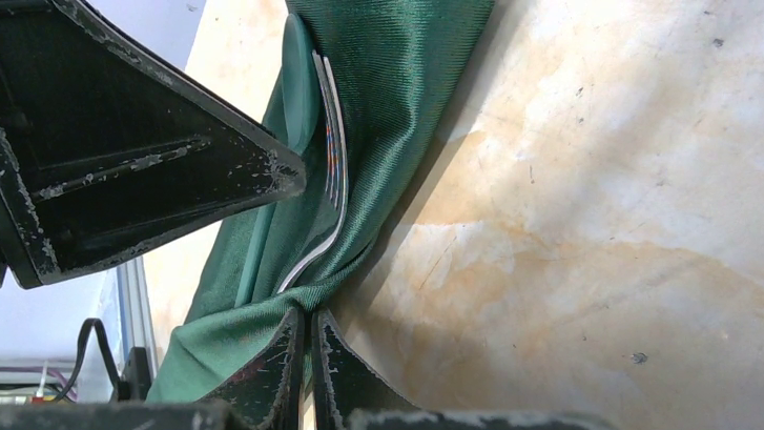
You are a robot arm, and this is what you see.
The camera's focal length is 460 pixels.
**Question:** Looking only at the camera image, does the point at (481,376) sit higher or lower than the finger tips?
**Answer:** Lower.

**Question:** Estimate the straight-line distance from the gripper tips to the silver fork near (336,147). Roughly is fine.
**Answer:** Approx. 0.06 m.

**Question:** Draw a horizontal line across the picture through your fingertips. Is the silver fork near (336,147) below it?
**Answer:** No.

